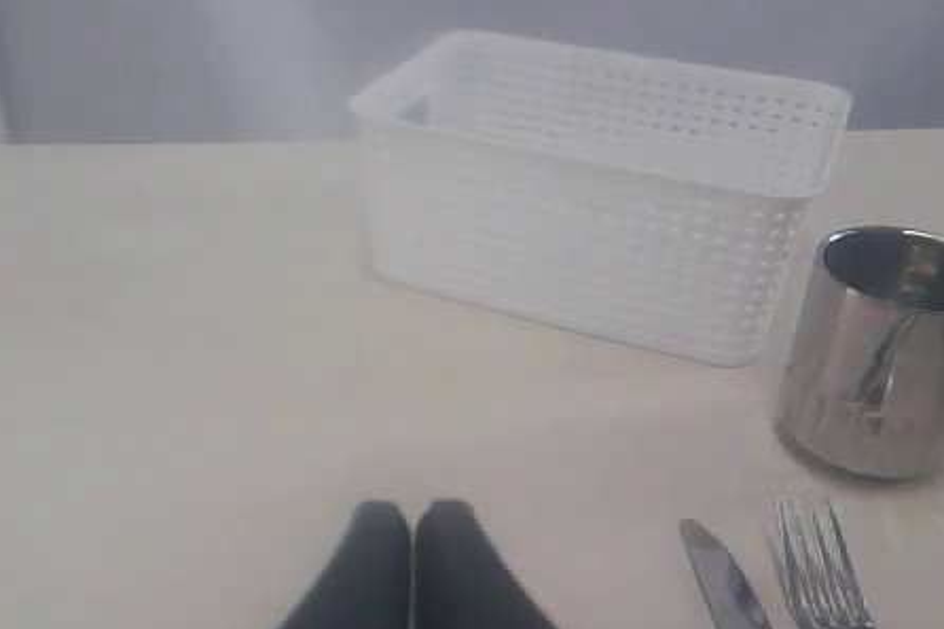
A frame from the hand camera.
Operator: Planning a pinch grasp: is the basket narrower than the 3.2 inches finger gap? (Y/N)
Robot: N
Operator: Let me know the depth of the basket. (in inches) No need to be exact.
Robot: About 17 inches from the camera.
